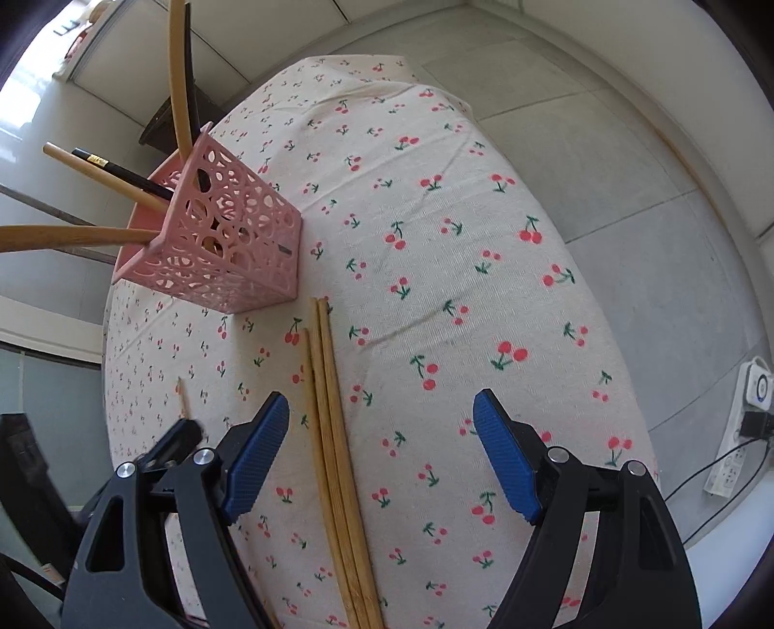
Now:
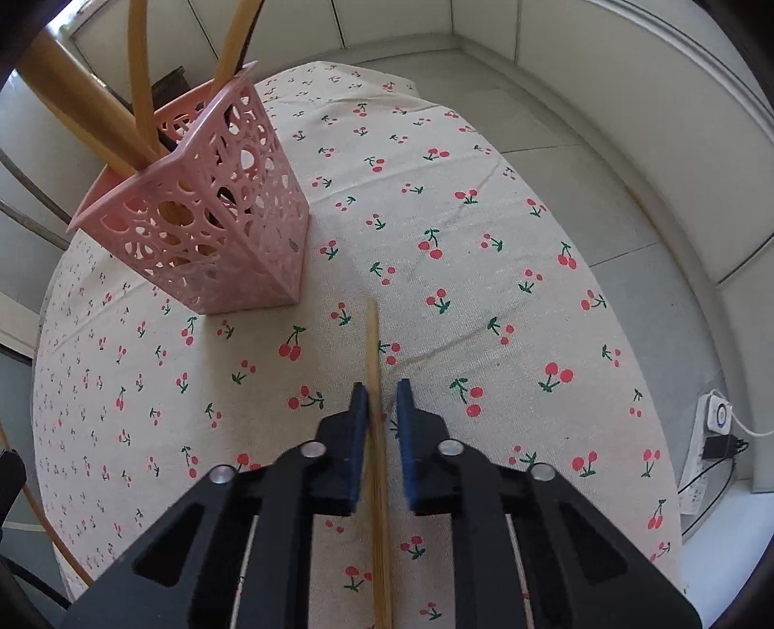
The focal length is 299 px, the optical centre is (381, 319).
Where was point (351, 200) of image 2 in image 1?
[333, 202]
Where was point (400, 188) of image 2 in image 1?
[372, 184]
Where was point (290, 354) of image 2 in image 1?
[292, 341]
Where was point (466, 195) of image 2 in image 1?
[430, 181]
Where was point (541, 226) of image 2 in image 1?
[505, 202]
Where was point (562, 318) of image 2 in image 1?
[519, 297]
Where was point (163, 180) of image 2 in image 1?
[161, 249]
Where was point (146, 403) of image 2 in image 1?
[197, 387]
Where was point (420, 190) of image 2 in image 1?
[389, 183]
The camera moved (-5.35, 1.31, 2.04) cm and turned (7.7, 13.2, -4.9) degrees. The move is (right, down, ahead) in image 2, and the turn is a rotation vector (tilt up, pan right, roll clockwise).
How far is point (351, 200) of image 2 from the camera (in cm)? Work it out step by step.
Same point in image 1: (333, 202)
Lens distortion: too large to triangulate
Estimated depth ≈ 17.1 cm
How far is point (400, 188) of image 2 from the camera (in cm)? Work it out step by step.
Same point in image 1: (372, 184)
Lens distortion: too large to triangulate
Estimated depth ≈ 16.8 cm
